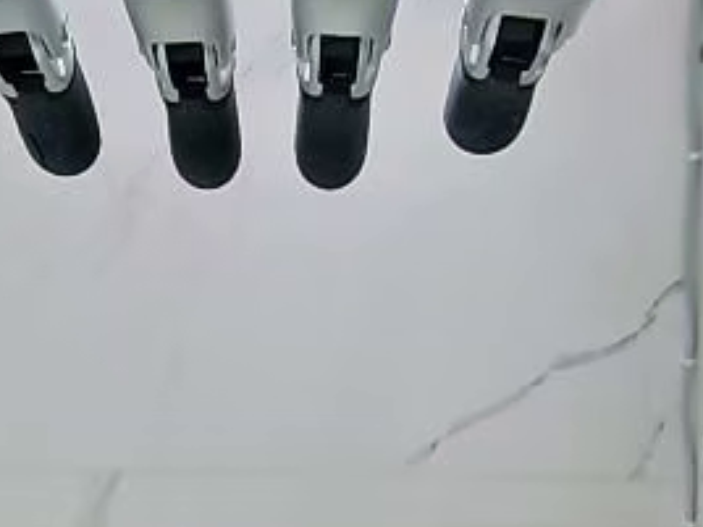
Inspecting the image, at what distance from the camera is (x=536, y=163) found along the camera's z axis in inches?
31.74

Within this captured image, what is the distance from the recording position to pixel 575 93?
77.6 cm

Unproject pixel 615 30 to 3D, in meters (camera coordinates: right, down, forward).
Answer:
(0.229, -0.206, 0.750)

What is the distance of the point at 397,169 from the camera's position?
80.9 cm

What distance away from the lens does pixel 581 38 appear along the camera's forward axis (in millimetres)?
755

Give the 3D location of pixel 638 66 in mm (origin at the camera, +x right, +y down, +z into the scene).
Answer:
(252, -176, 762)

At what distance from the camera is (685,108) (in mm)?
773

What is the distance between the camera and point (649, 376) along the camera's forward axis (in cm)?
85.6

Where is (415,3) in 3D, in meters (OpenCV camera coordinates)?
(0.057, -0.234, 0.745)

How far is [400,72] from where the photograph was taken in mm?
773

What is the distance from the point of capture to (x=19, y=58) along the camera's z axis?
0.427 feet

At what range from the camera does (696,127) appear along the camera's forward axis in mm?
782

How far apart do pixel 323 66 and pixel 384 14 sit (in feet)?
0.054
